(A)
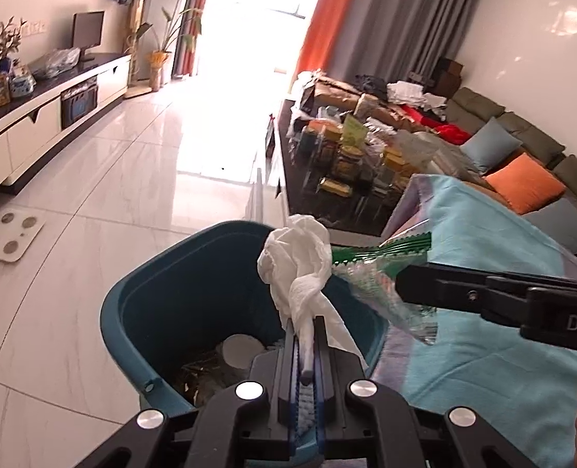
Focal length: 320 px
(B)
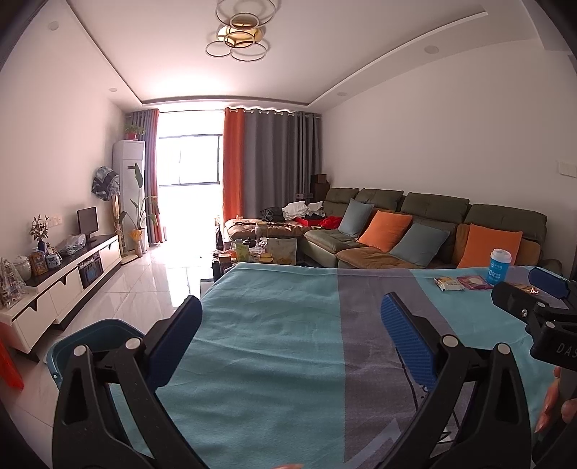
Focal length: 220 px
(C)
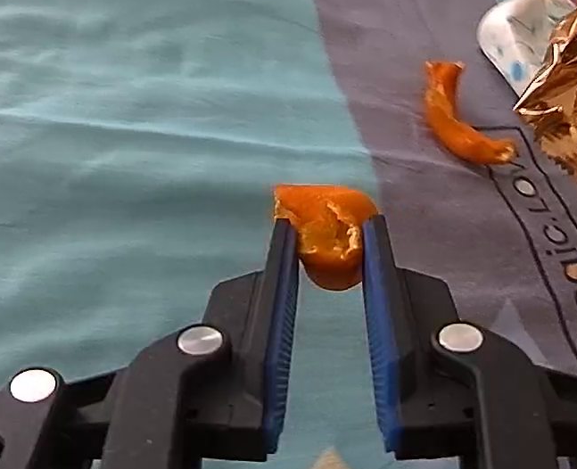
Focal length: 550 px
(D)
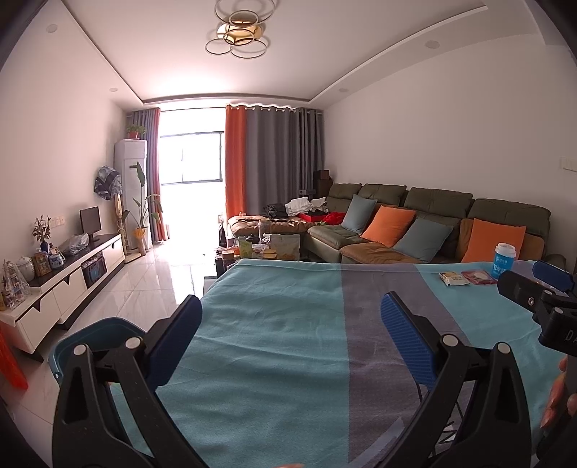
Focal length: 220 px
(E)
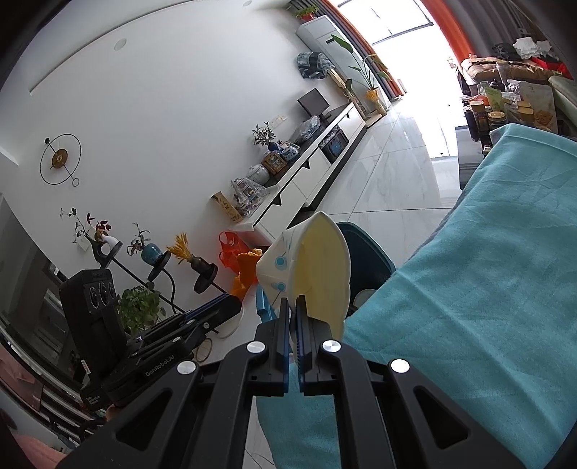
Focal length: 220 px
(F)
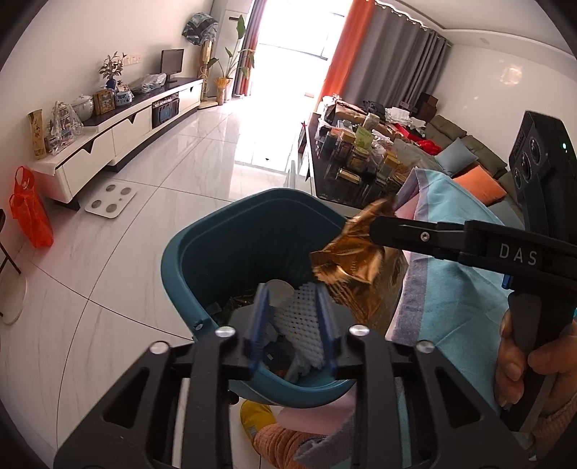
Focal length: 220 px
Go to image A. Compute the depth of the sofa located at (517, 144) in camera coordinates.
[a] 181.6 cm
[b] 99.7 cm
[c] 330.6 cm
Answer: a
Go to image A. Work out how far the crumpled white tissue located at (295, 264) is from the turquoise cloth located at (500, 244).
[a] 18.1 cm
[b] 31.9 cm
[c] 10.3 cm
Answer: b
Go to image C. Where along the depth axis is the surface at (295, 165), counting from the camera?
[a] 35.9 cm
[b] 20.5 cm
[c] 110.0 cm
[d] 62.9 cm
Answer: b
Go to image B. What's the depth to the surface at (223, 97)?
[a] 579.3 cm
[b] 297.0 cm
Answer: b
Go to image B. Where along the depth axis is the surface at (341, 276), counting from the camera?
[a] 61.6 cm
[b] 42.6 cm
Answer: b
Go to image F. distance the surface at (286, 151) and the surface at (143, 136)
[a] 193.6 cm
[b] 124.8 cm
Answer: b
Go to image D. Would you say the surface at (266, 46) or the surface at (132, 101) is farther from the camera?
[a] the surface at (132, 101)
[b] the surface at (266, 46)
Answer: a
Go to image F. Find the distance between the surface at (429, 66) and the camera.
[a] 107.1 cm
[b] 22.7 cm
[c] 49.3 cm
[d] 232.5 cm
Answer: d
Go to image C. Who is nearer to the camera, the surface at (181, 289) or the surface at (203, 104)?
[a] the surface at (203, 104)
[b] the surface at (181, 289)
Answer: b
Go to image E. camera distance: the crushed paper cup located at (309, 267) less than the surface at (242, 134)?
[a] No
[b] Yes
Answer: b
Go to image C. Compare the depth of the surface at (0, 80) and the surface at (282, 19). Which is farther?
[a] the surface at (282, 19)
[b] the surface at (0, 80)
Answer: a
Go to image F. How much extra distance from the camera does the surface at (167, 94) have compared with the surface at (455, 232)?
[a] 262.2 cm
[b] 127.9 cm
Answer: b
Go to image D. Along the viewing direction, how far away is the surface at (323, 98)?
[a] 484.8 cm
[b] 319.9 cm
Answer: b
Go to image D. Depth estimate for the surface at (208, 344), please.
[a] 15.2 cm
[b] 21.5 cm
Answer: b
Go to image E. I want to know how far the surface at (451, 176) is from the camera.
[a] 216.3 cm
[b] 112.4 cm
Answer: b
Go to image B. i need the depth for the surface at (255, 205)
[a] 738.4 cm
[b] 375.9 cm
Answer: b
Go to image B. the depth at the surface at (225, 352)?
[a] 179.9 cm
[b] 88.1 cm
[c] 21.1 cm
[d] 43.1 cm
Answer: c
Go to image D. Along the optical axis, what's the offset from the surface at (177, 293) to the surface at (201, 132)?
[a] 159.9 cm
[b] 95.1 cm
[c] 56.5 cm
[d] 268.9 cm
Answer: a
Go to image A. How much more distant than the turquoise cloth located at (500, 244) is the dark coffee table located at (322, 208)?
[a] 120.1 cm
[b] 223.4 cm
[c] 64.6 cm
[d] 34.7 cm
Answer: c
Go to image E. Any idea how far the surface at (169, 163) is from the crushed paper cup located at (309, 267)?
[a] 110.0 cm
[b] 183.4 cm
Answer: b
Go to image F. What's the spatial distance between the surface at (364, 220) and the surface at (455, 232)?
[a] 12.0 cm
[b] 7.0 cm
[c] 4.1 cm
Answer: b
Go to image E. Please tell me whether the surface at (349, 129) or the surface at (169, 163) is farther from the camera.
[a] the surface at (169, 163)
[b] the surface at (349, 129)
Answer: b
